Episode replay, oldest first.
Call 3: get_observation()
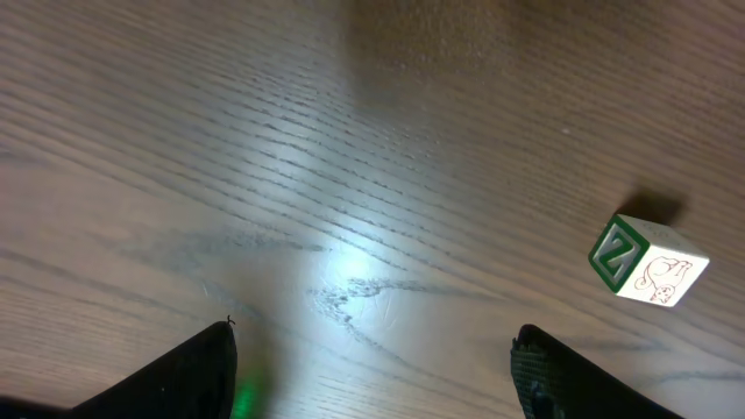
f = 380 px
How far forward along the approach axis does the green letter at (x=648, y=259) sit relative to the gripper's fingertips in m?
approximately 0.069 m
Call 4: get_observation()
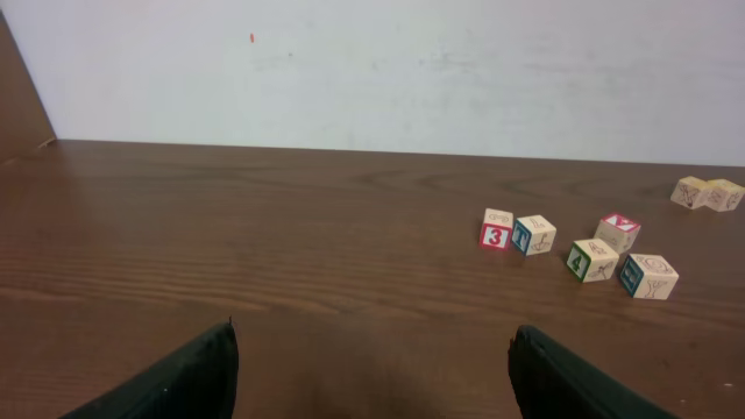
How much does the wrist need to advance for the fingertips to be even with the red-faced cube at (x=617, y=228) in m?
approximately 0.262 m
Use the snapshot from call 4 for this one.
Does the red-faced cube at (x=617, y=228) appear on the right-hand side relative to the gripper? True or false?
true
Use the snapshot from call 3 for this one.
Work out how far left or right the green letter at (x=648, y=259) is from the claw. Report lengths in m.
0.122 m to the right
